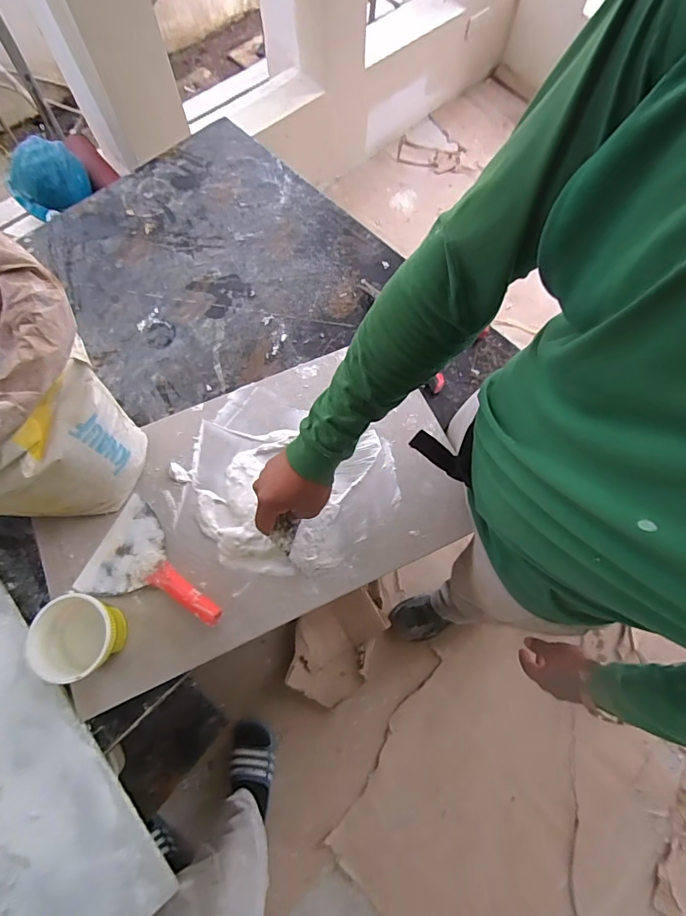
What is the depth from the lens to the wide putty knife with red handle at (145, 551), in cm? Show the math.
Edge pixels: (102, 540), (220, 618)
True size across the view ≈ 18.8 cm
Size in pixels = √((220 - 102)² + (618 - 540)²) = 141 px
Focal length ≈ 440 px
Depth = focal length · true size / size in pixels = 440 · 18.8 / 141 = 58.7 cm
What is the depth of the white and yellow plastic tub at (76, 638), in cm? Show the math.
Edge pixels: (26, 638), (126, 638)
True size across the view ≈ 12.2 cm
Size in pixels = 126 - 26 = 100 px
Depth = focal length · true size / size in pixels = 440 · 12.2 / 100 = 53.7 cm
